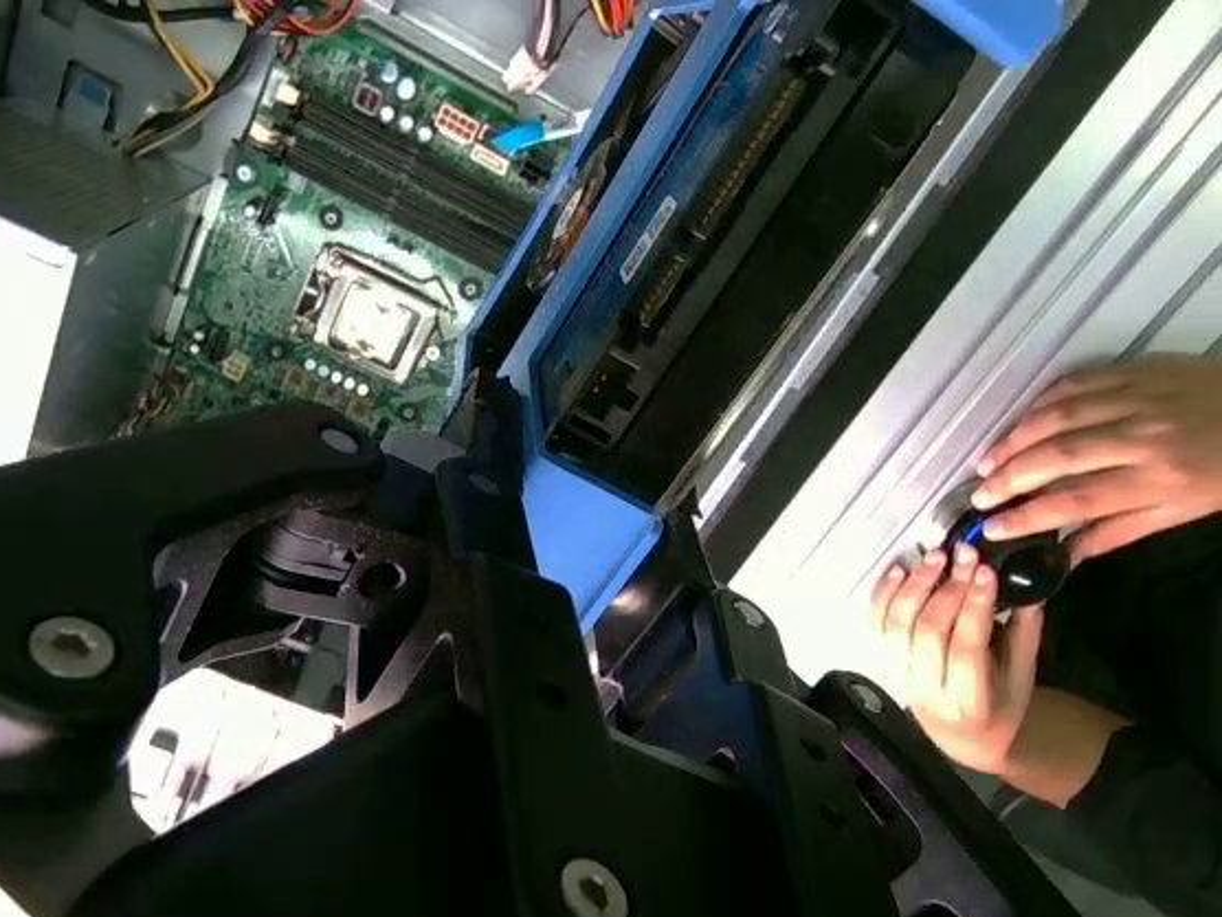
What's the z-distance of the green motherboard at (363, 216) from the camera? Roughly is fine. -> around 16 in
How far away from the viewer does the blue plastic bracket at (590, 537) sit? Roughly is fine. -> around 6 in
